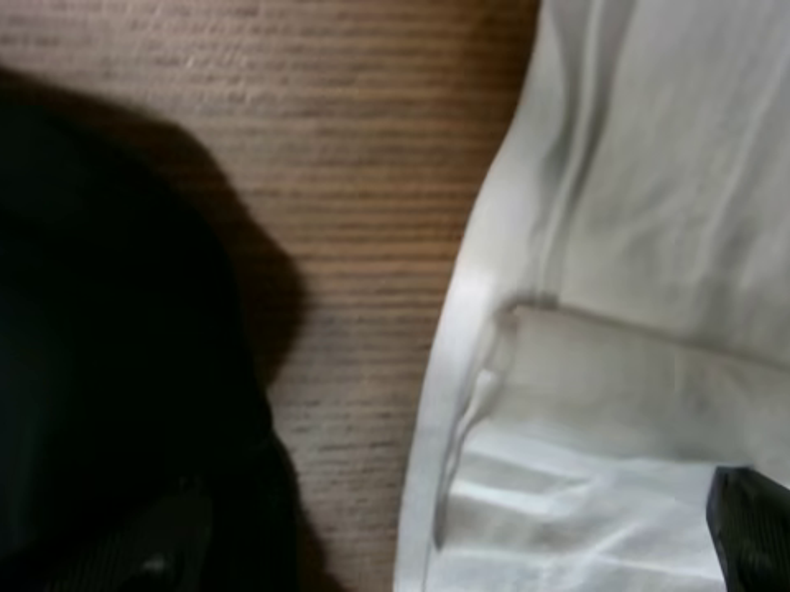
Tell me how far into the scene the white garment located at <733, 214> sits, measured from the camera.
about 3.5 inches
How much left-right adjustment before the fingers are lined up with the white garment located at <733, 214>?
1.8 inches right
For the tool to point directly at the white garment located at <733, 214>, does it move up or down in the camera picture?
up
